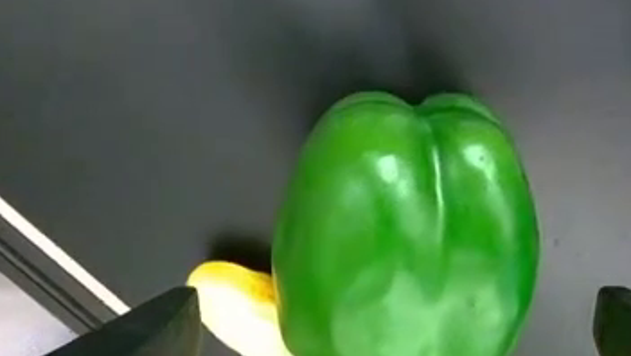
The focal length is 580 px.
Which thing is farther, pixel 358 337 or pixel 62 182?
pixel 62 182

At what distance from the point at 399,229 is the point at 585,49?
0.10 m

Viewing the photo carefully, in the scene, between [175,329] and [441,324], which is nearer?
[175,329]

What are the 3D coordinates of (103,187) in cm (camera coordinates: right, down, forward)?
(-7.6, 0.4, 21.8)

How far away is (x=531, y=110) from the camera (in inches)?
7.47

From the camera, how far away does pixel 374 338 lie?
144 mm

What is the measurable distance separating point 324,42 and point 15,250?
14.5cm

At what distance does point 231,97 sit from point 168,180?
1.54 inches

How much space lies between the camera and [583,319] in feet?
0.70

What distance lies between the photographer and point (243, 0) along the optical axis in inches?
7.49

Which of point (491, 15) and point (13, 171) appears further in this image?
point (13, 171)

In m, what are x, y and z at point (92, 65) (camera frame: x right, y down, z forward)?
(-0.074, -0.037, 0.204)

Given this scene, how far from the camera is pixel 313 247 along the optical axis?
0.14 meters

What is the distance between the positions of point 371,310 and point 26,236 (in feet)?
0.50

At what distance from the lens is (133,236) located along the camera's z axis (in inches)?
8.80

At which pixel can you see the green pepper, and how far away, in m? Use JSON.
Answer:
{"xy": [407, 245], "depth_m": 0.137}

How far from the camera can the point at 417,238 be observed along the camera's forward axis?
13.7 centimetres

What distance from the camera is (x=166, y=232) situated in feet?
0.73
